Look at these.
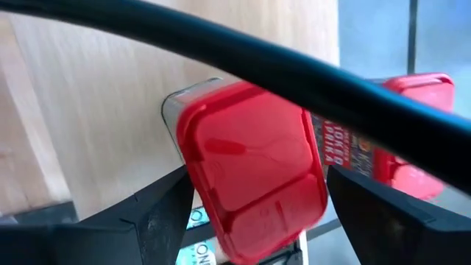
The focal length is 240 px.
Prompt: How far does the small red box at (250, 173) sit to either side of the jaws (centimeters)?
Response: left by 0.6 cm

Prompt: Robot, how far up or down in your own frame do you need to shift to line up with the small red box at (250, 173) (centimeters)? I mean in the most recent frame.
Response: up by 1.0 cm

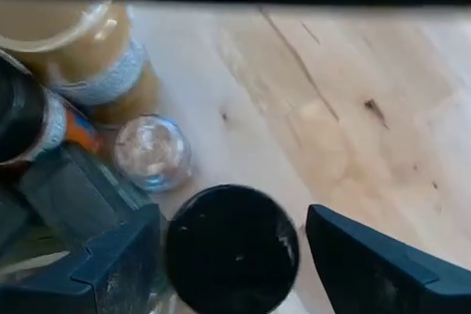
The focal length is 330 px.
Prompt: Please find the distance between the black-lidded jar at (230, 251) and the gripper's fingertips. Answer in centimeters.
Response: 1.1 cm

